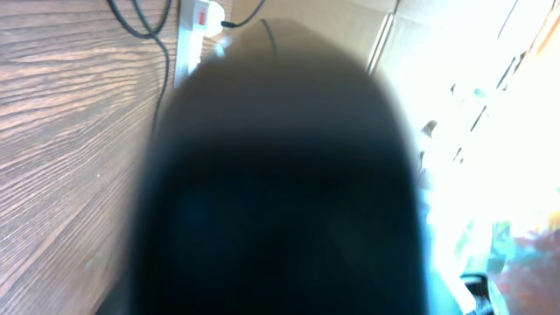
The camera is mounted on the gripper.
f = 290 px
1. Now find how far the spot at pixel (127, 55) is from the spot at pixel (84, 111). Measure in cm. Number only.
8.8
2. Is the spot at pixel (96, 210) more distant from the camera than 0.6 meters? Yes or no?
No.
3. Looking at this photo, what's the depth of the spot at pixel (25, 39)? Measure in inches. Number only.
7.6
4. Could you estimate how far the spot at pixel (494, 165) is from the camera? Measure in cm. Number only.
99.0
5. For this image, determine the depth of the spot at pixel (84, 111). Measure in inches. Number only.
10.7
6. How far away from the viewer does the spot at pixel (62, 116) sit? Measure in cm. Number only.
24.4
